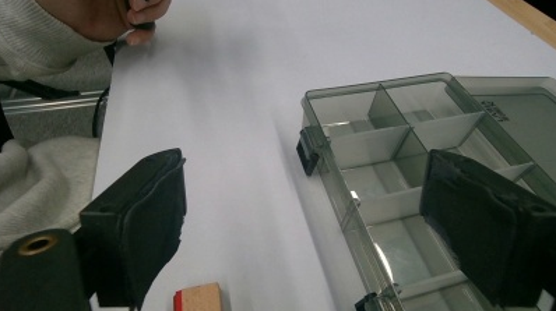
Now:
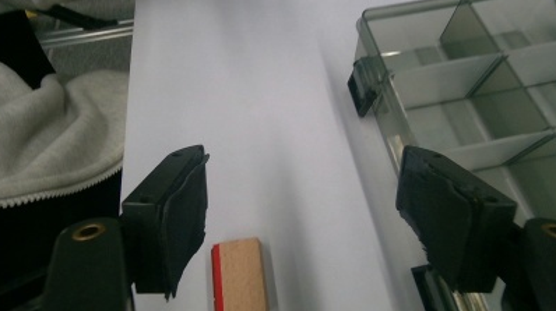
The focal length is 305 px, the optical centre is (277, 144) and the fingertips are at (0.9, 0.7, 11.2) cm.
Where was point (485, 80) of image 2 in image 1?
[401, 145]
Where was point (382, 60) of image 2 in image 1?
[321, 129]
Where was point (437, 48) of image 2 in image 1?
[367, 121]
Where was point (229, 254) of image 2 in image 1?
[191, 299]
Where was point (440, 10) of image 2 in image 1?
[364, 93]
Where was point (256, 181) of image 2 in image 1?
[217, 232]
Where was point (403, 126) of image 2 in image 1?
[340, 181]
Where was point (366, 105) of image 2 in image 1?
[312, 165]
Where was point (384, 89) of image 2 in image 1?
[325, 152]
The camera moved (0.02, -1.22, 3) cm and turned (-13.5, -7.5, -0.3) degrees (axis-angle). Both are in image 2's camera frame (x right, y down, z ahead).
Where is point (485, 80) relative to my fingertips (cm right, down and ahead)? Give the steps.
In image 1: (401, 145)
Lens distortion: small
Without the rotation = (401, 145) rotated by (13.5, 7.5, 0.3) degrees = (455, 70)
Disparity in x = 455 - 485 = -30 px
Pixels from centre = 455 - 277 = 178 px
Depth = (focal length × move right - pixels from centre × move ahead) / disparity = (305 × 0.02 - 178 × 3) / (-30) = (6.1 - 534) / (-30) = -527.9 / (-30) = 17.6 cm
Right of the camera = (x - centre x) × depth / focal length = (485 - 277) × 17.6 / 305 = 12.0 cm
Down from the camera = (y - centre y) × depth / focal length = (80 - 144) × 17.6 / 305 = -3.7 cm
Offset = (right, down, depth) - fingertips = (12.0, -3.7, 17.6) - (0.9, 0.7, 11.2) = (11.1, -4.4, 6.4) cm
Between the fingers? no
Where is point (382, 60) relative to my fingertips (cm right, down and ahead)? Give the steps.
In image 1: (321, 129)
Lens distortion: small
Without the rotation = (321, 129) rotated by (13.5, 7.5, 0.3) degrees = (366, 53)
Disparity in x = 366 - 382 = -16 px
Pixels from centre = 366 - 277 = 89 px
Depth = (focal length × move right - pixels from centre × move ahead) / disparity = (305 × 0.02 - 89 × 3) / (-16) = (6.1 - 267) / (-16) = -260.9 / (-16) = 16.3 cm
Right of the camera = (x - centre x) × depth / focal length = (382 - 277) × 16.3 / 305 = 5.6 cm
Down from the camera = (y - centre y) × depth / focal length = (60 - 144) × 16.3 / 305 = -4.5 cm
Offset = (right, down, depth) - fingertips = (5.6, -4.5, 16.3) - (0.9, 0.7, 11.2) = (4.7, -5.2, 5.1) cm
Between the fingers? no
